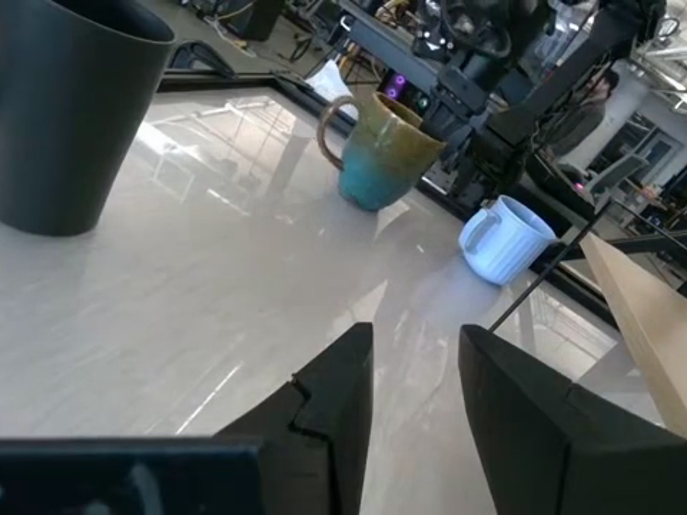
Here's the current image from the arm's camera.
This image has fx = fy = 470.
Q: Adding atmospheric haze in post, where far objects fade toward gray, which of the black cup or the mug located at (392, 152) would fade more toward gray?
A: the mug
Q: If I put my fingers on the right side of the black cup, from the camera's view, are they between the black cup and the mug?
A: yes
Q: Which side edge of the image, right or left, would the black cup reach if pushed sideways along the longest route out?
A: right
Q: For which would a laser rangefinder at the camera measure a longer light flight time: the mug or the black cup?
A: the mug
